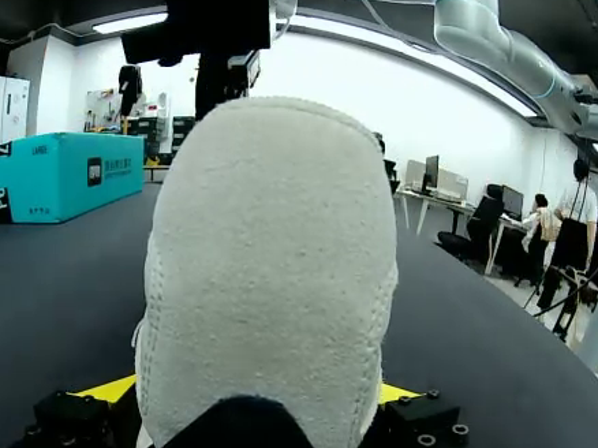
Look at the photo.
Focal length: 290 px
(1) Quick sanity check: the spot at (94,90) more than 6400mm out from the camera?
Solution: Nope.
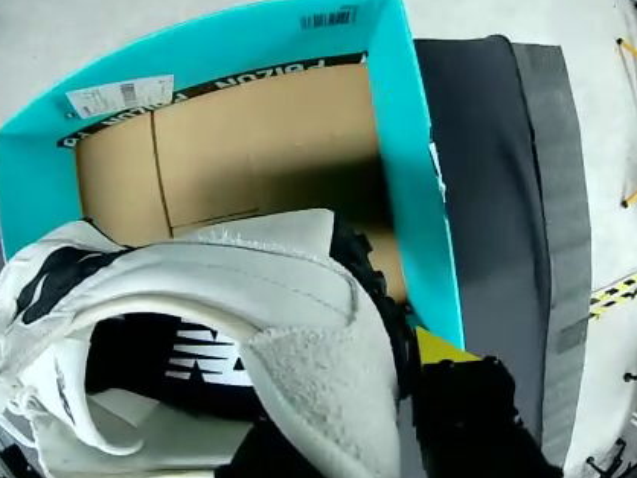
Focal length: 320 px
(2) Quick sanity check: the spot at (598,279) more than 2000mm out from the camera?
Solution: Nope.
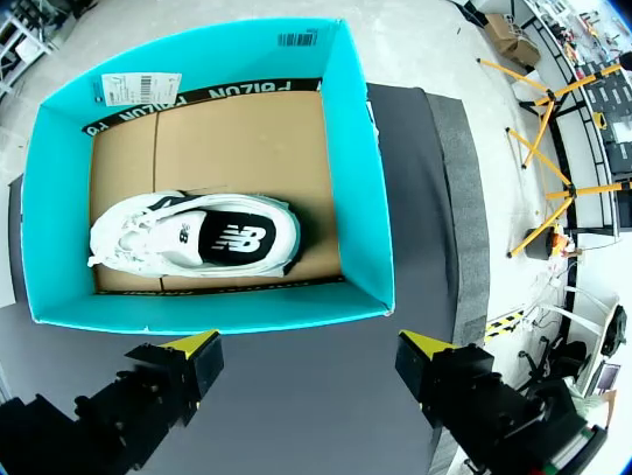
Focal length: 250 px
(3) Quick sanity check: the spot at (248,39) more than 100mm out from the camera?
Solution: Yep.
